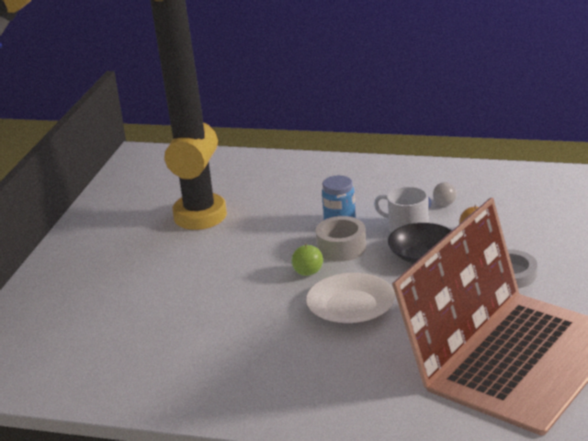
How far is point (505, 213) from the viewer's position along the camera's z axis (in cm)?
250.8

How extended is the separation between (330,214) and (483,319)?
0.486 m

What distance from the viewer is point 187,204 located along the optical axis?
2.549 meters

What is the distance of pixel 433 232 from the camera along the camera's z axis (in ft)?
7.954

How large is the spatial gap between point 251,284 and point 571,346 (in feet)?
2.136

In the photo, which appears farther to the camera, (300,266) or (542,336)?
(300,266)

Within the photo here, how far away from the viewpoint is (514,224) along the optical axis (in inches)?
97.09

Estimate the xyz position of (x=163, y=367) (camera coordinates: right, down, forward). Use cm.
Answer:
(-23.9, 26.9, 213.1)

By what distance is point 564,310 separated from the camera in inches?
85.18

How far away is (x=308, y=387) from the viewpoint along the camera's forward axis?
6.717 ft

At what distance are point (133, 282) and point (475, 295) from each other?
0.716m

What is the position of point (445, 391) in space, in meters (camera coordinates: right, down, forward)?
(0.259, 0.294, 1.988)

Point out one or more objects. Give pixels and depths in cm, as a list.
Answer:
- ball (444,194): 252.3 cm
- bowl (415,240): 242.6 cm

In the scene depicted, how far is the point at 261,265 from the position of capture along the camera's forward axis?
7.885 feet

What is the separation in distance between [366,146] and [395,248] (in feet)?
7.963

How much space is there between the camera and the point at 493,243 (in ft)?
7.080

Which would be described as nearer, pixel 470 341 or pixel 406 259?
pixel 470 341

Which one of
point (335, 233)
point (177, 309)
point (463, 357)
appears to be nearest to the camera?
point (463, 357)
